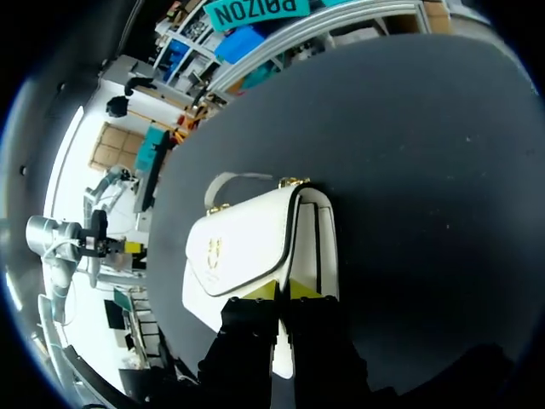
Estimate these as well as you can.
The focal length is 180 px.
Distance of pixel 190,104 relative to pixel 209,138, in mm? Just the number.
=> 3431
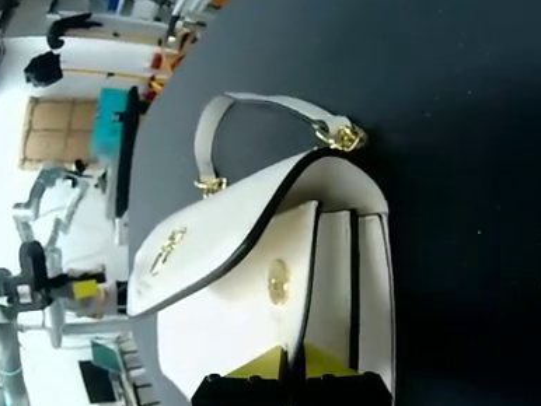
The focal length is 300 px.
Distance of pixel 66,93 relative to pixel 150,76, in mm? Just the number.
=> 1042
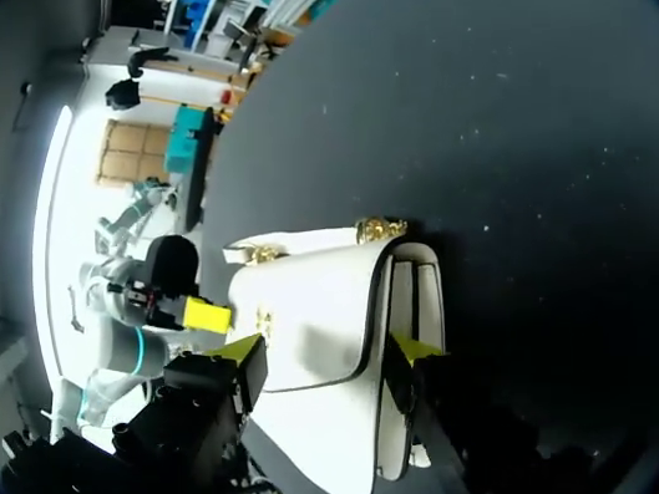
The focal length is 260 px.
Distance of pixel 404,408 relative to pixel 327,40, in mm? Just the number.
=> 334
